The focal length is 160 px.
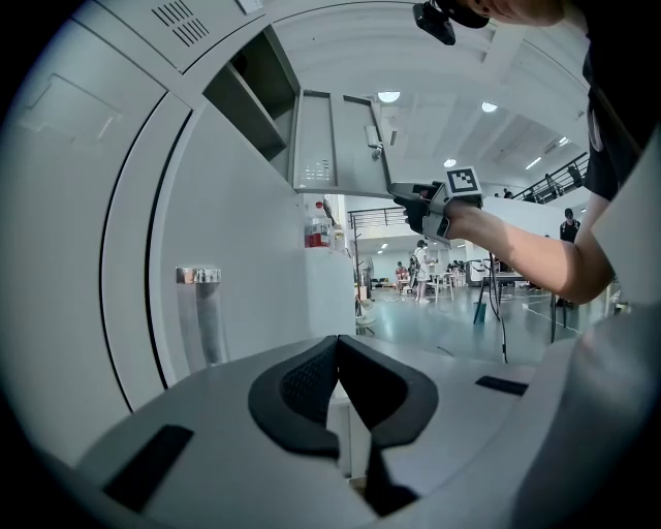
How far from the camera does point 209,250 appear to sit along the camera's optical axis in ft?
0.382

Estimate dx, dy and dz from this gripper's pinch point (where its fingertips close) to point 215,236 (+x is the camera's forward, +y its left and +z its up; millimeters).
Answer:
(13, 116, 79)

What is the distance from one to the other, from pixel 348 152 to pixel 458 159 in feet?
22.117

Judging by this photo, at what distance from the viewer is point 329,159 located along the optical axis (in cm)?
35.3

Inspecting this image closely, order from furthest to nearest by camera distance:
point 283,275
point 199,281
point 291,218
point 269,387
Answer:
point 291,218
point 283,275
point 199,281
point 269,387

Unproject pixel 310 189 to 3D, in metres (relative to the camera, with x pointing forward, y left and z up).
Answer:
(0.336, 0.050, 0.171)

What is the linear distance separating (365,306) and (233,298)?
70.05 inches

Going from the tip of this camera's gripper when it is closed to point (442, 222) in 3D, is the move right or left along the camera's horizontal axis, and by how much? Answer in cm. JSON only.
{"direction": "right", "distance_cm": 20.9}

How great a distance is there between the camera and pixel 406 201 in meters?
0.321

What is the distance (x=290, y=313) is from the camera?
0.261m

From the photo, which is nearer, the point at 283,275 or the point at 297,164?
the point at 283,275

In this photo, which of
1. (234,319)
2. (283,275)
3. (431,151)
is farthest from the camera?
(431,151)

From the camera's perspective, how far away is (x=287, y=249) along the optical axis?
10.63 inches

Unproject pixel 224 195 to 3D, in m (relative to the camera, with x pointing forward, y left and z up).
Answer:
(0.133, 0.109, 0.069)

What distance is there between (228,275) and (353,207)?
5.578m

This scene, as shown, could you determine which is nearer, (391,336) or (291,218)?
(291,218)

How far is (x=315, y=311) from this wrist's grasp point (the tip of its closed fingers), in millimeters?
264

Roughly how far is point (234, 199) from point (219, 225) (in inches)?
1.54

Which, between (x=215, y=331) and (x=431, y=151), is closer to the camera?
(x=215, y=331)

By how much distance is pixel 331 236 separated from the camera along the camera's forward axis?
26.52 inches

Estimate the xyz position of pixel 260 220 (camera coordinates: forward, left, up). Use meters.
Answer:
(0.195, 0.096, 0.058)

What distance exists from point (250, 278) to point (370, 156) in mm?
431

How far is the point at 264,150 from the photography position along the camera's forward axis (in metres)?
0.380

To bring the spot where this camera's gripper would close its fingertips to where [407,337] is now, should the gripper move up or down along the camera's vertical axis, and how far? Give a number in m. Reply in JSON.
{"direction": "down", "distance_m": 1.003}

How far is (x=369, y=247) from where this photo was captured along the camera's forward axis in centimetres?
510.3

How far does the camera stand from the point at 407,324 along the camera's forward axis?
2.416 m

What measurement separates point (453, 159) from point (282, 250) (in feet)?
22.726
